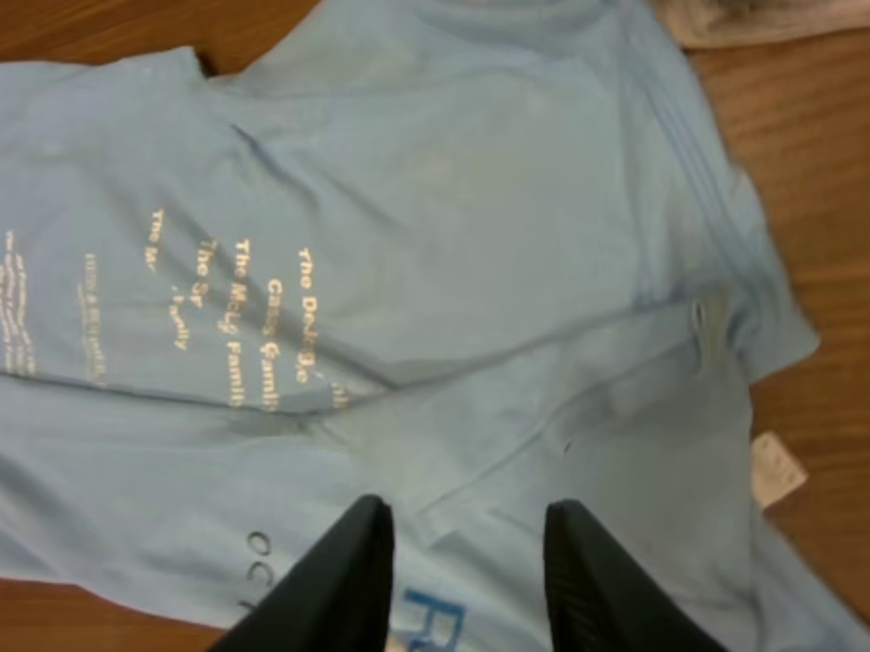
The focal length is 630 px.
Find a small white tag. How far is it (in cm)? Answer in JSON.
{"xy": [776, 472], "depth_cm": 27.0}
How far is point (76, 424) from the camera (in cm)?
37.4
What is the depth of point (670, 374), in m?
0.279
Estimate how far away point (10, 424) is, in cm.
38.9
